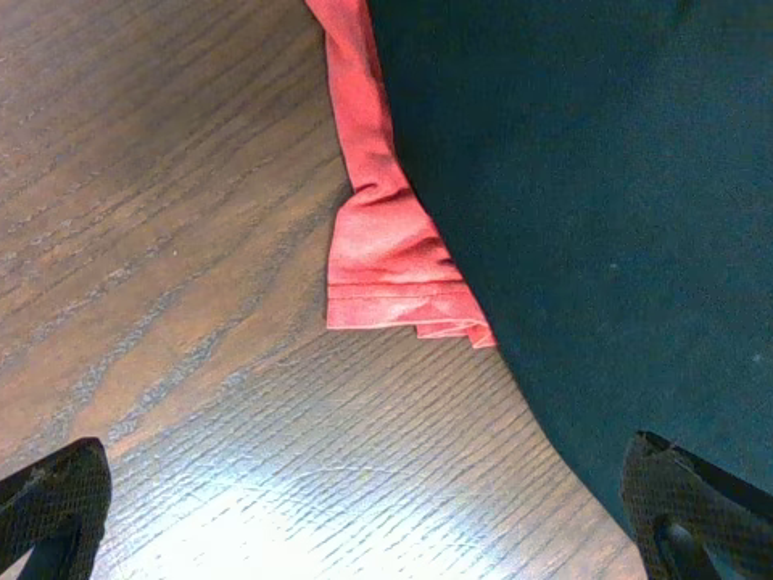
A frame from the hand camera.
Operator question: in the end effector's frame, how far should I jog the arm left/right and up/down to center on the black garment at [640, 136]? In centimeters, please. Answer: It's 12.8 centimeters to the right and 3.5 centimeters up in the gripper's frame.
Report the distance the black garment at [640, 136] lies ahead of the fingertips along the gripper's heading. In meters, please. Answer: About 0.176 meters along the axis.
